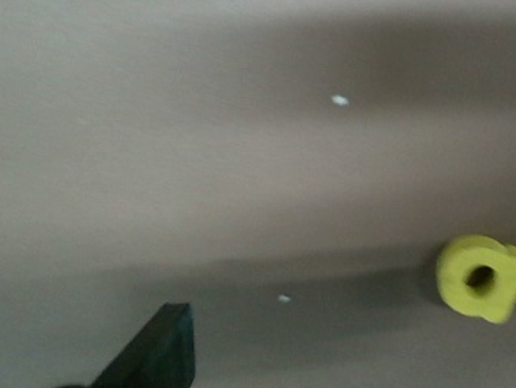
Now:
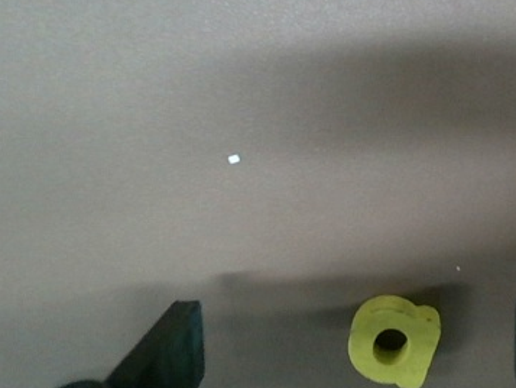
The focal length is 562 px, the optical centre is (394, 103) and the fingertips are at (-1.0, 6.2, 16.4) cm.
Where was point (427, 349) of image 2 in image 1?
[513, 284]
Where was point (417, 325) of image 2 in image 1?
[506, 262]
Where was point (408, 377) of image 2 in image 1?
[493, 310]
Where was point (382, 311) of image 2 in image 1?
[474, 248]
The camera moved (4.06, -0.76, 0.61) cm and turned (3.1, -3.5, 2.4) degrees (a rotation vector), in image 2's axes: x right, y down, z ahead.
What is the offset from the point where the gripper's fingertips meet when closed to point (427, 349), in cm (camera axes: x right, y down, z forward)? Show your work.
Same point in image 1: (513, 284)
Lens distortion: small
Corrected for the turn = (513, 284) rotated by (-3.1, 3.5, -2.4) degrees = (560, 315)
Disparity in x = 560 − 427 = 133 px
Pixels from centre = 560 − 394 = 166 px
Depth = (focal length × move right − pixels from centre × move ahead) ÷ disparity = (562 × 4.06 − 166 × 0.61) ÷ 133 = (2281.72 − 101.26) ÷ 133 = 2180.46 ÷ 133 = 16.4 cm
Right of the camera = (x − centre x) × depth ÷ focal length = (427 − 394) × 16.4 ÷ 562 = 1.0 cm
Down from the camera = (y − centre y) × depth ÷ focal length = (349 − 103) × 16.4 ÷ 562 = 7.2 cm
Offset = (right, down, depth) − fingertips = (1.0, 7.2, 16.4) − (-1.0, 6.2, 16.4) = (2.0, 1.0, 0.0) cm
Between the fingers? maybe
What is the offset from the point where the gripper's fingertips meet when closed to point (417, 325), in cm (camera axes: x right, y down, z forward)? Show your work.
Same point in image 1: (506, 262)
Lens distortion: small
Corrected for the turn = (506, 262) rotated by (-3.1, 3.5, -2.4) degrees = (552, 292)
Disparity in x = 552 − 417 = 135 px
Pixels from centre = 552 − 394 = 158 px
Depth = (focal length × move right − pixels from centre × move ahead) ÷ disparity = (562 × 4.06 − 158 × 0.61) ÷ 135 = (2281.72 − 96.38) ÷ 135 = 2185.34 ÷ 135 = 16.2 cm
Right of the camera = (x − centre x) × depth ÷ focal length = (417 − 394) × 16.2 ÷ 562 = 0.7 cm
Down from the camera = (y − centre y) × depth ÷ focal length = (325 − 103) × 16.2 ÷ 562 = 6.4 cm
Offset = (right, down, depth) − fingertips = (0.7, 6.4, 16.2) − (-1.0, 6.2, 16.4) = (1.7, 0.2, -0.2) cm
Between the fingers? yes
